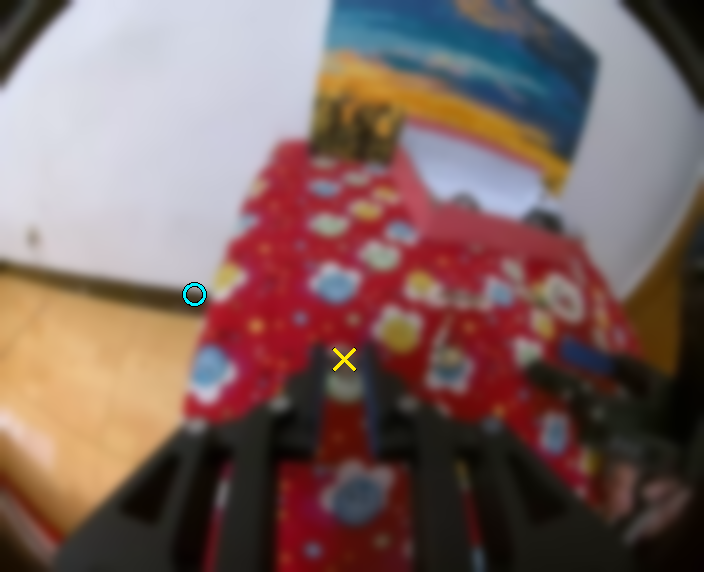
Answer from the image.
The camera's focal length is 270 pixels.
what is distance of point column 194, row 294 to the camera 27.0 inches
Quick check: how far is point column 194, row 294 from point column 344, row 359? 26.2 inches
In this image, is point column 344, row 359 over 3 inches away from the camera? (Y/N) Y
